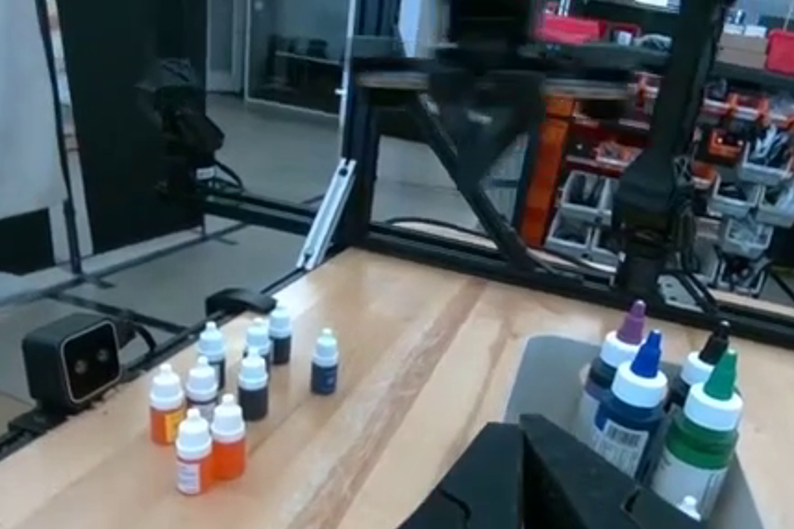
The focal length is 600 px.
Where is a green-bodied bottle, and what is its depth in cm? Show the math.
Location: (702, 435)
Edges: (675, 418), (736, 440)
Span in pixels = √((736 - 675)² + (440 - 418)²) = 65 px
Real span ≈ 3.2 cm
Distance = focal length × real span / span in pixels = 600 × 3.2 / 65 = 29.5 cm
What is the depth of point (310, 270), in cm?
66.1
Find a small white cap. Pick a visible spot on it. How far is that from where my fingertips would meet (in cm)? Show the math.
Where the fingertips would meet: at (518, 436), depth ≈ 10.9 cm
Small white cap: at (191, 444), depth ≈ 31.4 cm
Forward = object depth - fingertip depth = 31.4 - 10.9 = 20.5 cm
Right of the fingertips ≈ -15.2 cm
Down from the fingertips ≈ 4.0 cm
Distance = √(forward² + right² + down²) = √(20.5² + (-15.2)² + 4.0²) = 25.8 cm
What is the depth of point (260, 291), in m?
0.579
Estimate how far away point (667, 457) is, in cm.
32.6
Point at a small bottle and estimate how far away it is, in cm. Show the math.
Location: (167, 398)
Edges: (167, 363), (167, 444)
Span in pixels = 444 - 363 = 81 px
Real span ≈ 4.8 cm
Distance = focal length × real span / span in pixels = 600 × 4.8 / 81 = 35.6 cm
